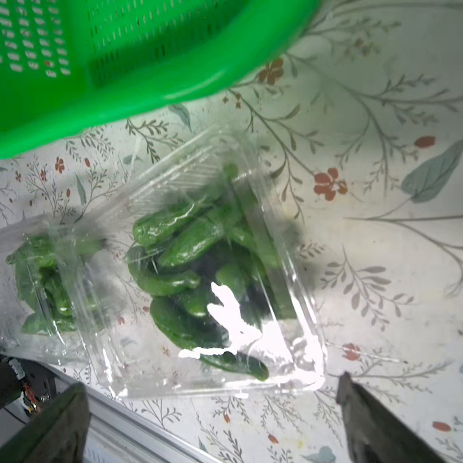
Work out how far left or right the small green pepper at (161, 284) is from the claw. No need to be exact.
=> 5 centimeters to the left
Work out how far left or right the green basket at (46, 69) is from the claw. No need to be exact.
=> 15 centimeters to the left
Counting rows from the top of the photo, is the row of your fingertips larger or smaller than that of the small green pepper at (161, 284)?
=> larger
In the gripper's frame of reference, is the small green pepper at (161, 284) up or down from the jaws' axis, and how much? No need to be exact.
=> 4 centimeters down
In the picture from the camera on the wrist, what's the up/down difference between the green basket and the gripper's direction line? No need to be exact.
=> 11 centimeters up
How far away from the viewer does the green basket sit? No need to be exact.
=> 23 centimeters
